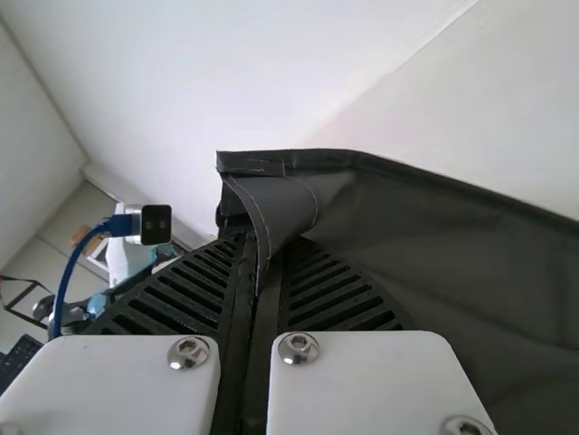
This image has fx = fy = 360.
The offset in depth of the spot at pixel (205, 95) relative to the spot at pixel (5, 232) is -204.3 centimeters.
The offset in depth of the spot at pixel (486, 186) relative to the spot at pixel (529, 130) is 12.6 centimeters.
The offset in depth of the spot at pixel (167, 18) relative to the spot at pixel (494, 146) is 26.0 centimeters.
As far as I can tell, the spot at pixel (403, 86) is 52.8 centimeters from the camera.
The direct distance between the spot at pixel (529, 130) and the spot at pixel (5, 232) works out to 373.6 centimeters.
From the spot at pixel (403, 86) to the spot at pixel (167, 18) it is 56.2 centimeters.
